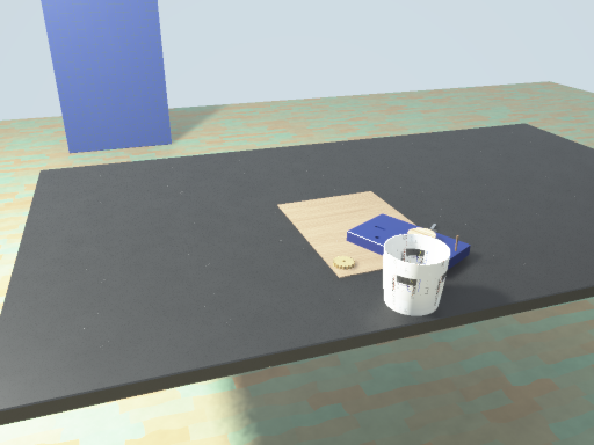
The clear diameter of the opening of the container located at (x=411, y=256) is 4.2 inches.
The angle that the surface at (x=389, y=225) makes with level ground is 0°.
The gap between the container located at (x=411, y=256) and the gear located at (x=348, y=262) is 3.6 inches.
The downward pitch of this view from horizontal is 26°.
